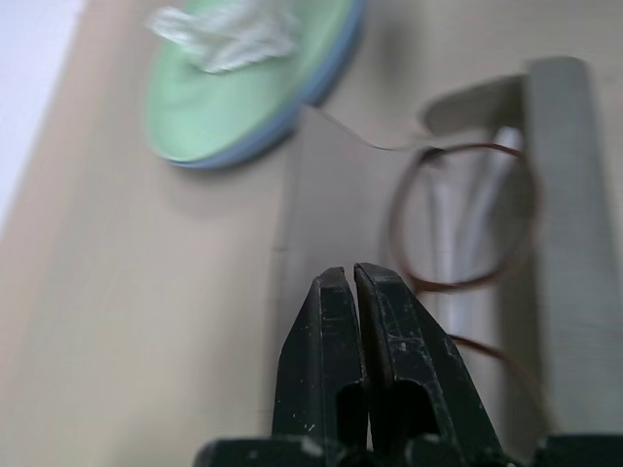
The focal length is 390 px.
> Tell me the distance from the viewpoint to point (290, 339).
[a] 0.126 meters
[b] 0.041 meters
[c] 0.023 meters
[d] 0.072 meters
[d]
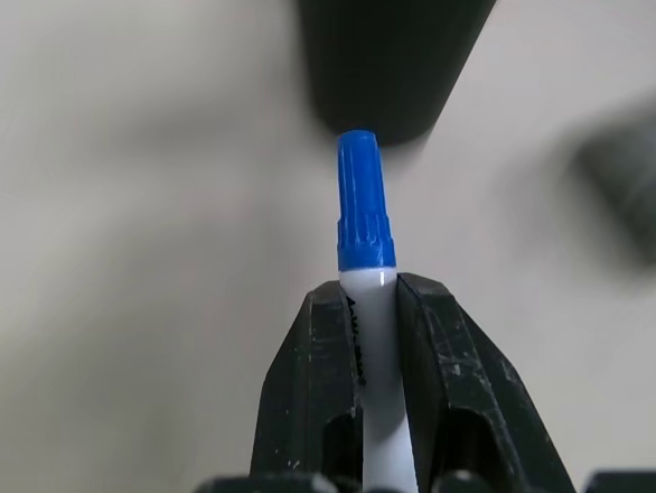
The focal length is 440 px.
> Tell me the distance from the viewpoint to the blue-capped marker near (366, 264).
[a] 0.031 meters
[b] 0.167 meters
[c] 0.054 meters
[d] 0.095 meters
[d]
